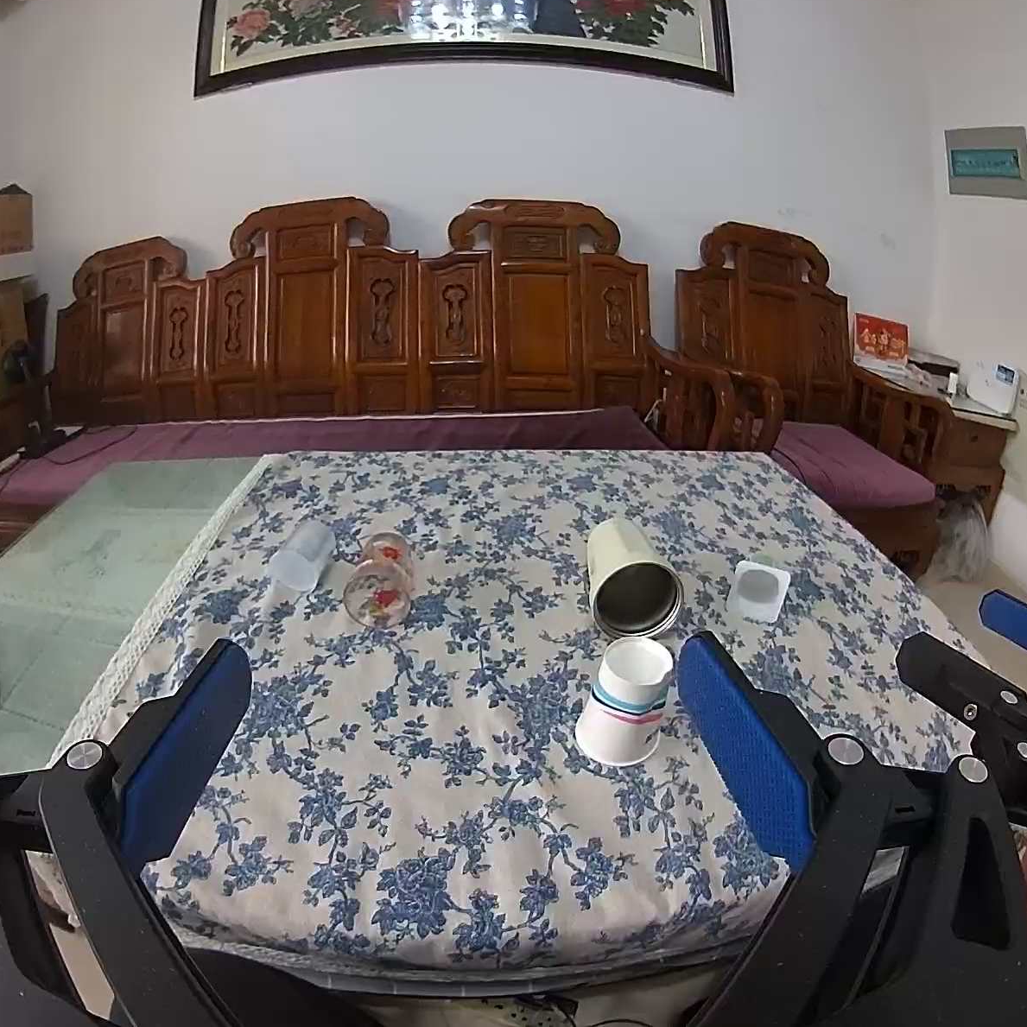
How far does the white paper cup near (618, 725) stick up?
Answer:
8.4 centimeters
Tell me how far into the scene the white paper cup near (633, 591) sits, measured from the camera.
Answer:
52.1 centimeters
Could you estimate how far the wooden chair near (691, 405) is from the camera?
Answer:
118.8 centimeters
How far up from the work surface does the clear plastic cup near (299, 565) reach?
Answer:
5.3 centimeters
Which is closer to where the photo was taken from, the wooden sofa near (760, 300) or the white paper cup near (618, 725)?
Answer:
the white paper cup
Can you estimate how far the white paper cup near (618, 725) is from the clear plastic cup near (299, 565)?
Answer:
37.5 centimeters
